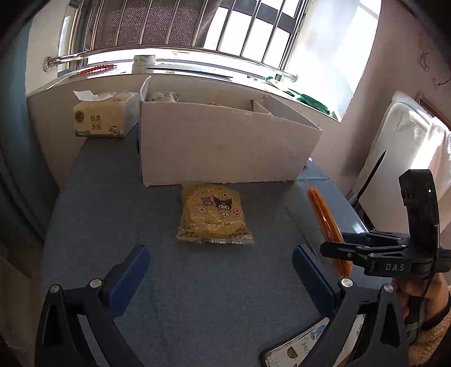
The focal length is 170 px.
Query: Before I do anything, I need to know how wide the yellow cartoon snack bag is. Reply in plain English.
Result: It measures about 76 millimeters.
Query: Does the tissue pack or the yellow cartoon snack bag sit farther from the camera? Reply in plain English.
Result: The tissue pack is further.
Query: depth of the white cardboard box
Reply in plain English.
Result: I'd say 215 millimeters.
